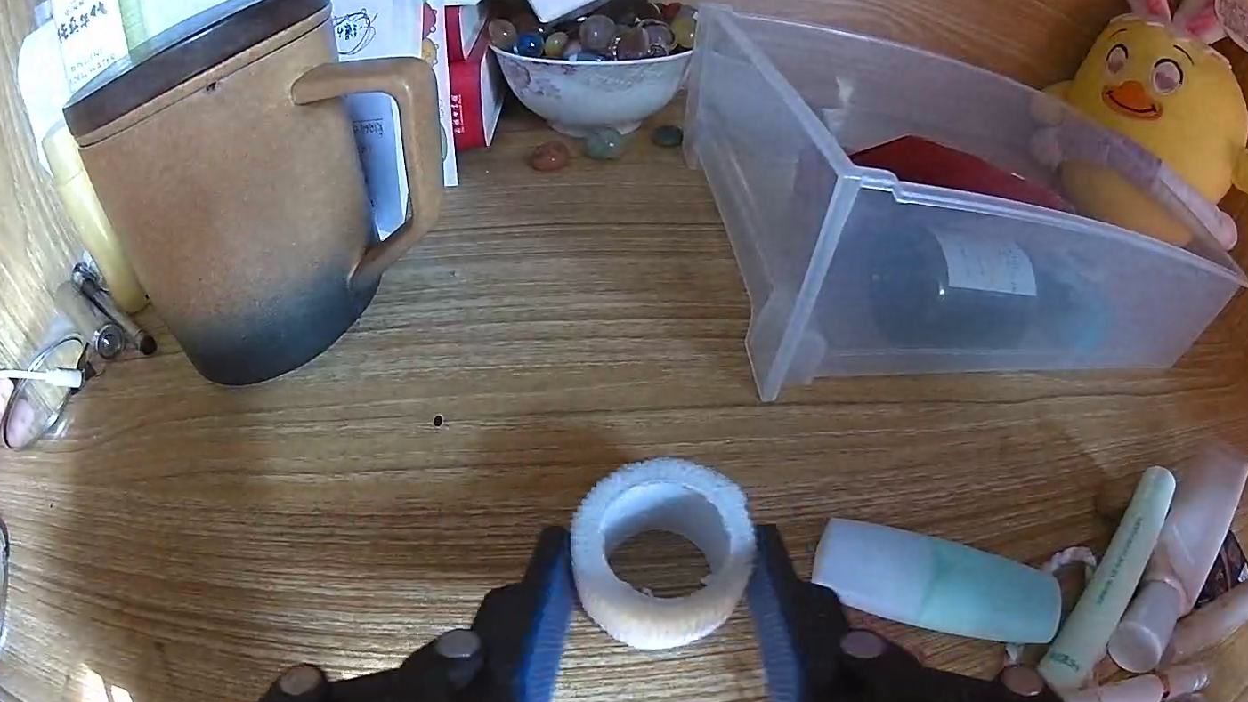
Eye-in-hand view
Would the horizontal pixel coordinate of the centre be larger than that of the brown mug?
yes

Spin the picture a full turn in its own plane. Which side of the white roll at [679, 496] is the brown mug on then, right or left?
left

